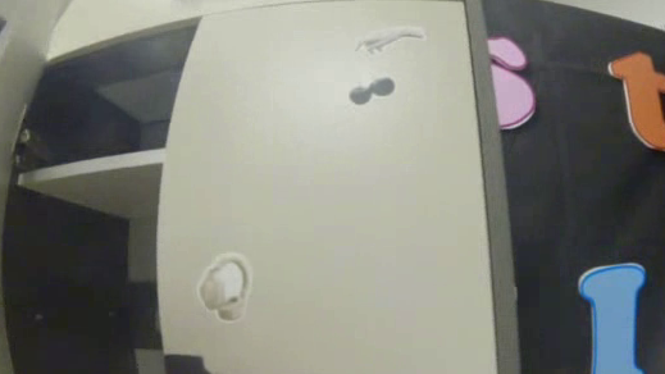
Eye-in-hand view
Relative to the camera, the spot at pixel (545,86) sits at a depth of 72.9cm.
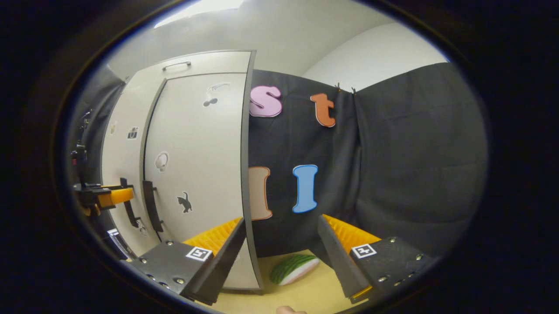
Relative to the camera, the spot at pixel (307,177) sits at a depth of 80.3cm.
